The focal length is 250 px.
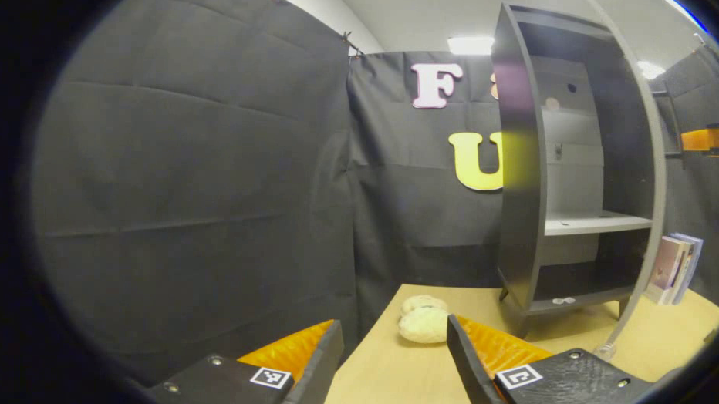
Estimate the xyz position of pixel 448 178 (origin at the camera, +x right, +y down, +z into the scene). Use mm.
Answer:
(376, -112, 990)

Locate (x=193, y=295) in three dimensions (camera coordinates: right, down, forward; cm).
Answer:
(-44.1, 27.7, 49.1)

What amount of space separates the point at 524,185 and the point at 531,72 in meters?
0.29

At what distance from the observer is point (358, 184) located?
1101 millimetres

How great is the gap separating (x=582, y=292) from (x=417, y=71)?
135.6 centimetres

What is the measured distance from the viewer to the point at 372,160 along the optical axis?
109.7cm

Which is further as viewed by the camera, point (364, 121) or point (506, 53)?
point (364, 121)

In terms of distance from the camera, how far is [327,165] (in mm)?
1003

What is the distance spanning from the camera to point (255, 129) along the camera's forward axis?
700mm

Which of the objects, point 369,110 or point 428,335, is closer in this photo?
point 428,335

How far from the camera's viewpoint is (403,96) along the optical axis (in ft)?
3.74

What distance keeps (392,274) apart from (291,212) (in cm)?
54.8

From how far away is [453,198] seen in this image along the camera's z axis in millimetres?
974

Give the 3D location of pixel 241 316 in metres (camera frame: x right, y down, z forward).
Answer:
(-0.367, 0.390, 0.609)

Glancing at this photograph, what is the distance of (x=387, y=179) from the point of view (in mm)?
1064

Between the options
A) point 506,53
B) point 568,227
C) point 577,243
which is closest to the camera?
point 568,227

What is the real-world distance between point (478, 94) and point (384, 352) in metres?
1.32

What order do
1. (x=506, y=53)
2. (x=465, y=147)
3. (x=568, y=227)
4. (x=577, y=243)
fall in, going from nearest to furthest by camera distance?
(x=568, y=227) → (x=506, y=53) → (x=577, y=243) → (x=465, y=147)

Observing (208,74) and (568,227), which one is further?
(208,74)

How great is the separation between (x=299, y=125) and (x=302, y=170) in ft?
0.65

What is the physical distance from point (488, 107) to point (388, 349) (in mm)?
1244

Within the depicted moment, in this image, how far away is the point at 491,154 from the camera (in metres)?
1.01

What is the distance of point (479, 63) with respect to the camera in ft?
3.49
